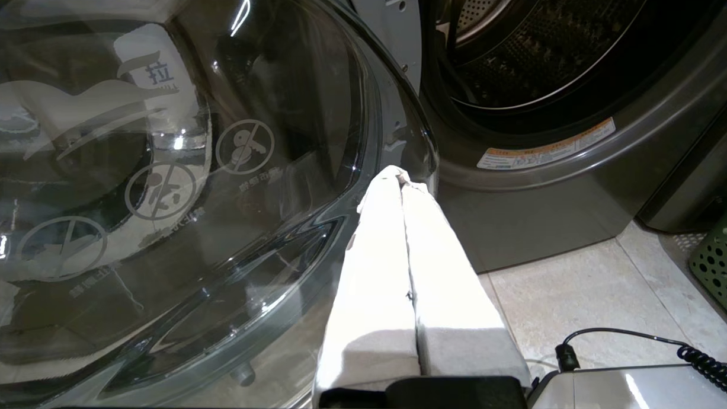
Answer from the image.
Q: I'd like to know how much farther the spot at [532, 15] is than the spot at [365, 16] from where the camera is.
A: roughly 64.4 centimetres
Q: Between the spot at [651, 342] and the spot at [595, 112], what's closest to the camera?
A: the spot at [595, 112]
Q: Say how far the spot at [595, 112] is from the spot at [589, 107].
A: roughly 1.5 centimetres
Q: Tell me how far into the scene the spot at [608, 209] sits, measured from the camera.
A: roughly 82.6 centimetres
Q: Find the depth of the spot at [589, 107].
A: roughly 67.3 centimetres
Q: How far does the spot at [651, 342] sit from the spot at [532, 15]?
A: roughly 80.3 centimetres
